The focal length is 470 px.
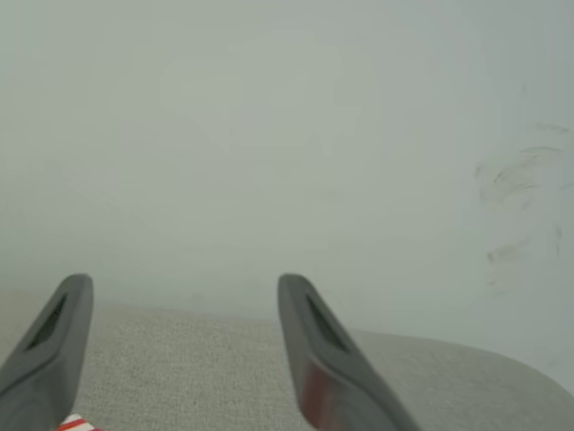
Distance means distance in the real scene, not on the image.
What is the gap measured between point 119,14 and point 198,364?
1.213 ft

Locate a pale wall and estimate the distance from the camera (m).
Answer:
(180, 67), 0.502 m

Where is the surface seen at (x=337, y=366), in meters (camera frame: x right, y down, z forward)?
(0.009, 0.026, 0.082)

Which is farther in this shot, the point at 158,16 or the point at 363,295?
the point at 363,295

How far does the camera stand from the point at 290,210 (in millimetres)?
567

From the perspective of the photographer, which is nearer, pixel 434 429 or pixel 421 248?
pixel 434 429

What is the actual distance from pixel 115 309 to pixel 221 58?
0.939 feet

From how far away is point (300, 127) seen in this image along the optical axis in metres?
0.537

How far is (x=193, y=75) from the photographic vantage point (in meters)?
0.506

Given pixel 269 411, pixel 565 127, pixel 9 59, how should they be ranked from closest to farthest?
pixel 269 411
pixel 9 59
pixel 565 127

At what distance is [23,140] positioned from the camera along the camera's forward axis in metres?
0.505

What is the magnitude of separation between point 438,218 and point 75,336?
0.548 m

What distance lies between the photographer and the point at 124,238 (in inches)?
21.91

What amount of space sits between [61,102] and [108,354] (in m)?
0.320

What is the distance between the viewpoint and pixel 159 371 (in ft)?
1.005

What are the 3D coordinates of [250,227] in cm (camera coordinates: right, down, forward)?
(-4.4, 1.5, 56.9)

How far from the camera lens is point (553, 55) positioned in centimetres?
54.4

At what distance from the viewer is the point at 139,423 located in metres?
0.257
